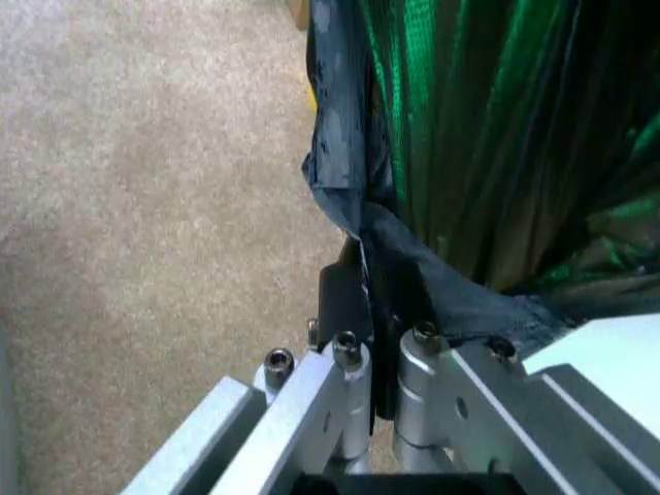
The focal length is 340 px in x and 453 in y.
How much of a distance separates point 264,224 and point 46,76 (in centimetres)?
30.1

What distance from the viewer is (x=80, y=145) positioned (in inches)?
15.39

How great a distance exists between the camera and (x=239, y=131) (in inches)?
18.39

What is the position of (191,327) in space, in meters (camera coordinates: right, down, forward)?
(-0.143, 0.062, 0.353)

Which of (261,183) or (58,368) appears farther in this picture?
(261,183)

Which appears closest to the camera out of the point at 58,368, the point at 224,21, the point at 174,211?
the point at 58,368

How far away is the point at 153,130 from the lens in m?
0.425

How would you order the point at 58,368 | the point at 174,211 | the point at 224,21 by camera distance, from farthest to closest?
the point at 224,21
the point at 174,211
the point at 58,368

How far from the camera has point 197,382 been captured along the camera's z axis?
0.336 m

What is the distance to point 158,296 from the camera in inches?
13.98

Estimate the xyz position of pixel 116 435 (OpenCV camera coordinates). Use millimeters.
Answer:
(-191, 127, 300)

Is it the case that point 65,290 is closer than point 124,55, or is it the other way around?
point 65,290

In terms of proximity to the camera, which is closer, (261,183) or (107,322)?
(107,322)

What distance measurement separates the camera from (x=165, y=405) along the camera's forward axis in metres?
0.321

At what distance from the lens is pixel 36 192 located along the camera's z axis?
0.358 meters

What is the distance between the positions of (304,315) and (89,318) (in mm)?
221

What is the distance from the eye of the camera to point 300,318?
39.4 cm

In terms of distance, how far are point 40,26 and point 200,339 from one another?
38.6 cm

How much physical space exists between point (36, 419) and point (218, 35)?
0.436 metres

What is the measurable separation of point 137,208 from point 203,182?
0.079 meters

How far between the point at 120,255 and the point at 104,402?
0.380 ft

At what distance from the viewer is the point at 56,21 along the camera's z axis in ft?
1.451

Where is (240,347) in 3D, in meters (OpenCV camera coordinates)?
(-0.092, 0.079, 0.361)
